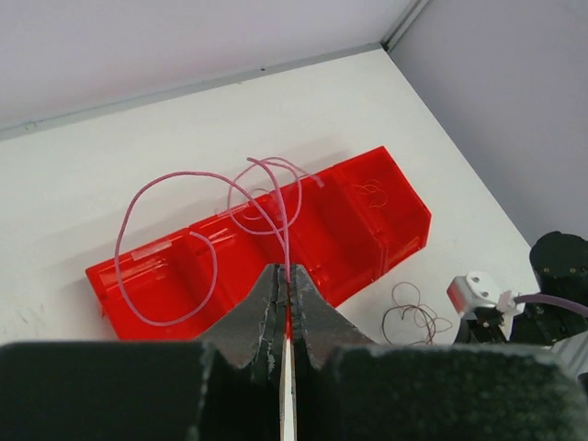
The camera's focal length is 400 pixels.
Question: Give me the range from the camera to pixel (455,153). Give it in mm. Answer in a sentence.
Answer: The z-distance from the camera to pixel (455,153) is 859mm.

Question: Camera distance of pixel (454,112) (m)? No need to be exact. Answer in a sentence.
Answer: The estimated depth of pixel (454,112) from the camera is 0.89m.

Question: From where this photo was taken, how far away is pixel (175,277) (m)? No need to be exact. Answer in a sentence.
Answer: The distance between the lens and pixel (175,277) is 0.52m.

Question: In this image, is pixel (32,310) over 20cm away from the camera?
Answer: Yes.

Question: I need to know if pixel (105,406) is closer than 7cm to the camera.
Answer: Yes.

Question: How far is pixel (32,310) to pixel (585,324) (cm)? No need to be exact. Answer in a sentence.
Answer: Measured point to point, pixel (32,310) and pixel (585,324) are 61cm apart.

